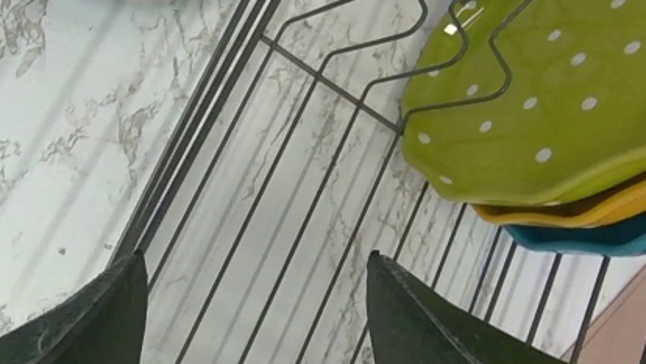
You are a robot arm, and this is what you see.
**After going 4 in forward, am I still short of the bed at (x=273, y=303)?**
I can't spot any bed.

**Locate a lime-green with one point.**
(x=610, y=44)

